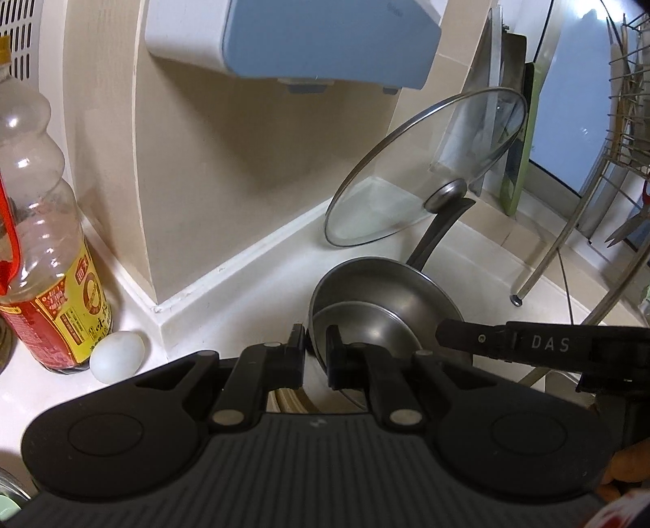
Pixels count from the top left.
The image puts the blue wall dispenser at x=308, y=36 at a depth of 0.116m.
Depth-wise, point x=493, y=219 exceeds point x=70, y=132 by 0.269m.
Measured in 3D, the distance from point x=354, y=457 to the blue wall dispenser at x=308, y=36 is 0.158m.
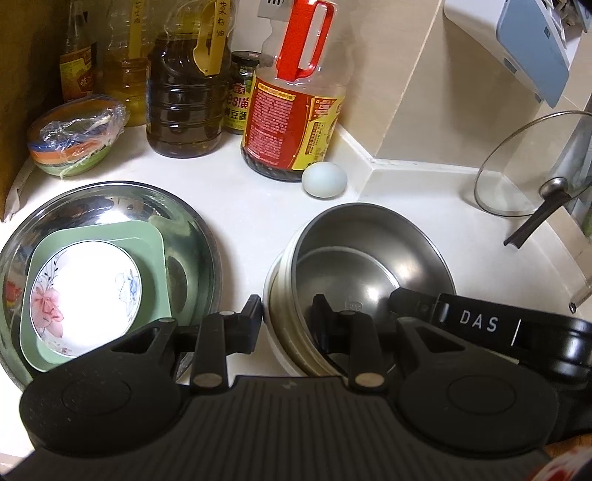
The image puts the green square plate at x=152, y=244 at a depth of 0.219m.
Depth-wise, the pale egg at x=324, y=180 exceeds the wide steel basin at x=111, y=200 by 0.097m.
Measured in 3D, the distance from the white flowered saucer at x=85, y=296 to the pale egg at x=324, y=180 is 0.276m.
